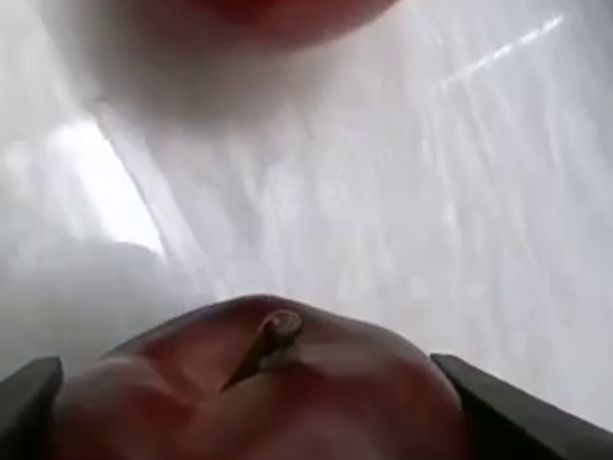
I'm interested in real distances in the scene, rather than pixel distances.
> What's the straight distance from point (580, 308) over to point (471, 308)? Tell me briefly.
Approximately 0.03 m.
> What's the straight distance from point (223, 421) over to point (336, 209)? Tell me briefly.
Approximately 0.09 m.
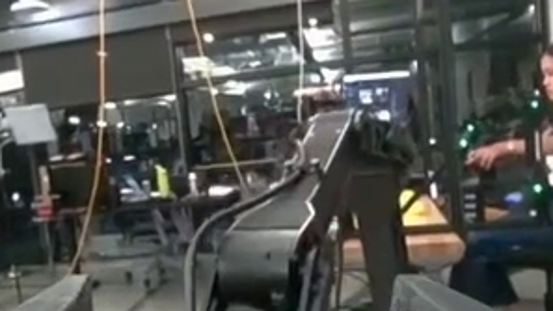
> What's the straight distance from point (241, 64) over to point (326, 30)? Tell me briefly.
Approximately 0.71 m.
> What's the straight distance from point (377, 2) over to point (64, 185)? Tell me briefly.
Approximately 2.75 m.
